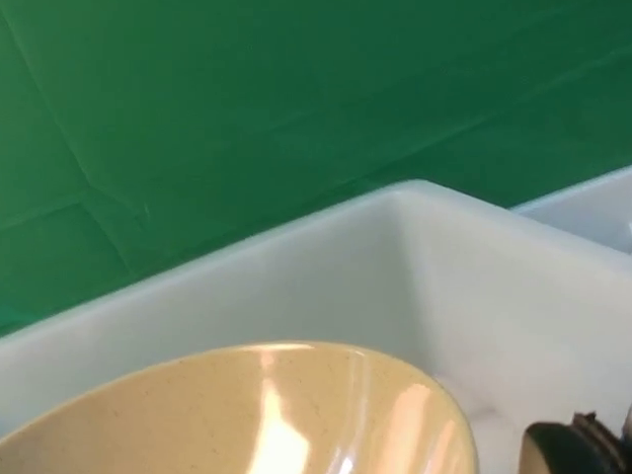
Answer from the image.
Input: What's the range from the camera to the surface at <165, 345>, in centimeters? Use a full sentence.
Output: The distance between the lens and the surface at <165, 345> is 63.2 cm.
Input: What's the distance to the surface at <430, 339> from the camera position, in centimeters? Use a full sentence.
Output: The estimated depth of the surface at <430, 339> from the camera is 67.1 cm.
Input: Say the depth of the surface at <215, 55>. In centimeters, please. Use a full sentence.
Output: The distance from the camera to the surface at <215, 55> is 65.3 cm.
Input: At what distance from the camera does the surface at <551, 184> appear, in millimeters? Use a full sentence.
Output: Looking through the camera, the surface at <551, 184> is about 741 mm away.
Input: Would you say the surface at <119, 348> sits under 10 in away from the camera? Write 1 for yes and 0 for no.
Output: 0
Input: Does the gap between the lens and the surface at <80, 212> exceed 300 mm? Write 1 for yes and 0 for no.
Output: 1
